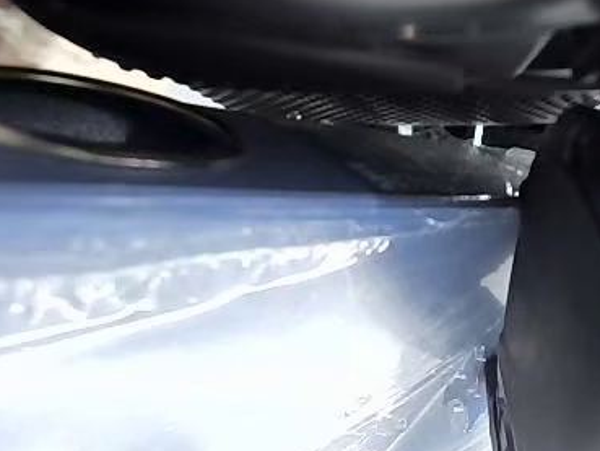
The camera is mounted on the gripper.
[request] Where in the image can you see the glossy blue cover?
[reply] x=158, y=427
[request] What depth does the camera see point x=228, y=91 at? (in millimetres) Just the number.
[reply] 69
